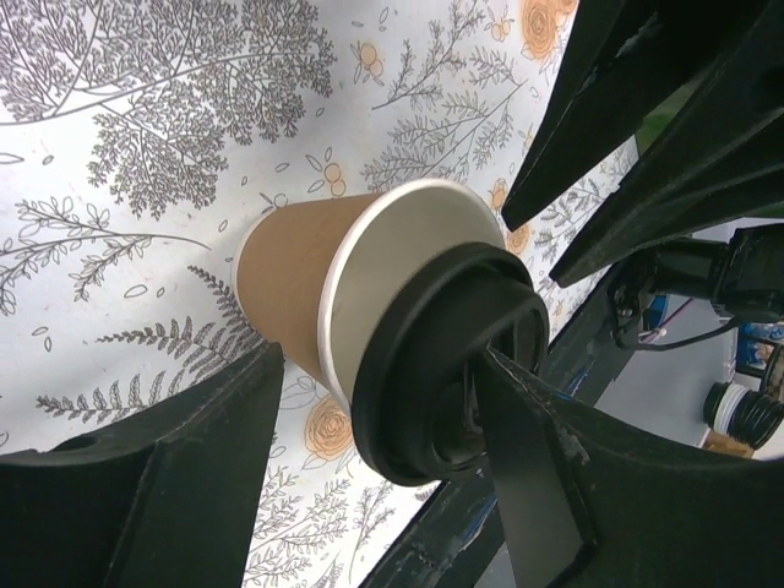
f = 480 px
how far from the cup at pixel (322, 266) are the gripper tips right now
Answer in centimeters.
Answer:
3.2
